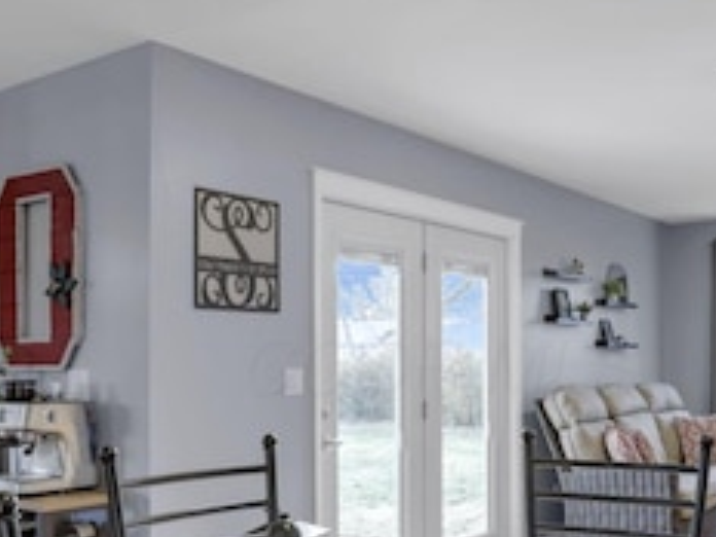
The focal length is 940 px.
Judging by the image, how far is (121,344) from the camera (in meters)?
3.53

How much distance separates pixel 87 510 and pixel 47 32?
1709mm

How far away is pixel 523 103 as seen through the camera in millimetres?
4246

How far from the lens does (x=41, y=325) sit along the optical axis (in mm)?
3860

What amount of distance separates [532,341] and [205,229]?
2.69 m

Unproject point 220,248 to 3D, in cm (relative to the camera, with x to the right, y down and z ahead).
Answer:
(-51, -6, 366)

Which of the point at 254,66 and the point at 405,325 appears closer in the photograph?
the point at 254,66

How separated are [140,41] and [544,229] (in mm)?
3075

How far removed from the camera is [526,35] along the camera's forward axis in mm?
3450

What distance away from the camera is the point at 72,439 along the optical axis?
346 cm

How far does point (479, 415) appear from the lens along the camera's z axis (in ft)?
17.0

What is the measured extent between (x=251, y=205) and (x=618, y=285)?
12.1ft

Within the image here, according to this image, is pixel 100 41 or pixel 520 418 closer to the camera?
pixel 100 41

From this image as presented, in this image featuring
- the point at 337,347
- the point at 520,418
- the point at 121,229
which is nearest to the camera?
the point at 121,229

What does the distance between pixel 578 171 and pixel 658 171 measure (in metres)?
0.49

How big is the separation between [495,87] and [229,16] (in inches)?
48.9

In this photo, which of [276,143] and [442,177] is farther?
[442,177]

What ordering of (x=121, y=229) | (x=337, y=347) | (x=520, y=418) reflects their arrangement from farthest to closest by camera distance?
(x=520, y=418)
(x=337, y=347)
(x=121, y=229)

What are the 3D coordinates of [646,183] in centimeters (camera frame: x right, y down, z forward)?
(188, -54, 601)

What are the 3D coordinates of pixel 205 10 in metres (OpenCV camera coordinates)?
(-0.49, -0.84, 3.27)

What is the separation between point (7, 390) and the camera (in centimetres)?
384

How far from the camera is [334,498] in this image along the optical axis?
13.3ft

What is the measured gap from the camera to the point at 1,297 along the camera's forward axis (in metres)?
4.05
